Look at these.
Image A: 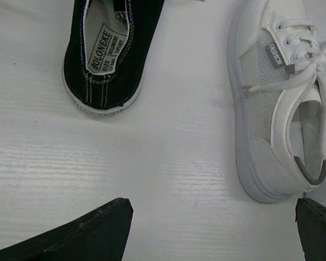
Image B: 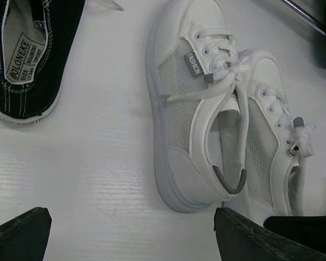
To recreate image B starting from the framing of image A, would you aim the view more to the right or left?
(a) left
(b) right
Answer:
(b) right
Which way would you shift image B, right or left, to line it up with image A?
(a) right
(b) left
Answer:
(a) right
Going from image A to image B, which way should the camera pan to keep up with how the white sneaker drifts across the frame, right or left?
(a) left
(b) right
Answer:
(a) left
